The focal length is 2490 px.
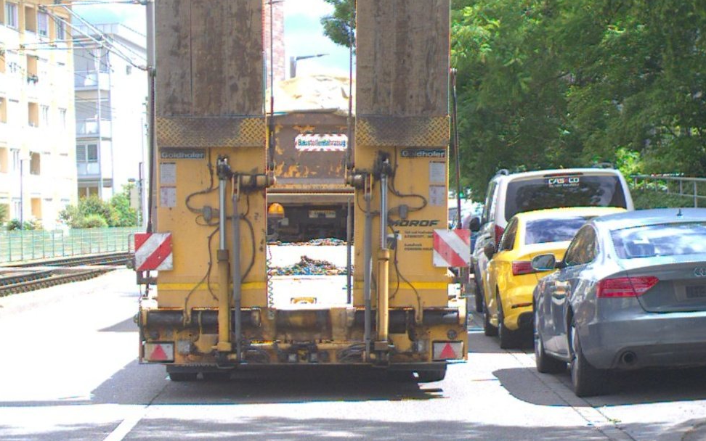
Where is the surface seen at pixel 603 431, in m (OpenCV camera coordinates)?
(1.65, 1.38, 16.35)

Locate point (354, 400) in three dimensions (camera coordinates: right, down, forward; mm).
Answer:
(14, 1368, 19030)

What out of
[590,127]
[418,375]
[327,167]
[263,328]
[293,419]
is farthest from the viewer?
[590,127]

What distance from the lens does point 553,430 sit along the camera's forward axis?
1651 centimetres

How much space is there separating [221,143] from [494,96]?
24.9 meters

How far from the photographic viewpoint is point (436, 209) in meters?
18.6

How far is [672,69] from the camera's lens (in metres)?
39.9

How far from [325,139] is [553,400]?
36.6 ft

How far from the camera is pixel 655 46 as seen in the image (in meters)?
39.2

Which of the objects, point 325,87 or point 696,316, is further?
point 325,87

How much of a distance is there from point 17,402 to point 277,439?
3720 mm

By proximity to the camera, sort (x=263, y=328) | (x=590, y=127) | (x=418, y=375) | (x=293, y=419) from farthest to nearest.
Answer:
(x=590, y=127), (x=418, y=375), (x=263, y=328), (x=293, y=419)

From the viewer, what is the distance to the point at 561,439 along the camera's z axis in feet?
51.9

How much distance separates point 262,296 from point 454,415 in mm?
1828

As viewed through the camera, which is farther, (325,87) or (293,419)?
(325,87)

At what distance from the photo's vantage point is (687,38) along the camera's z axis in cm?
3899

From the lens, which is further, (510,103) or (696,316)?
(510,103)

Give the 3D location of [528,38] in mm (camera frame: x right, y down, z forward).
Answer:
(2782, -2887, 39581)

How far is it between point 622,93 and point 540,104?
121 inches

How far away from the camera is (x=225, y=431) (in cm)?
1650

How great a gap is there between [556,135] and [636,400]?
79.6ft

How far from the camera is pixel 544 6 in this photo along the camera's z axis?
40.1 metres

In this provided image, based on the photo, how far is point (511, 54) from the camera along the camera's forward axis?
39207 mm
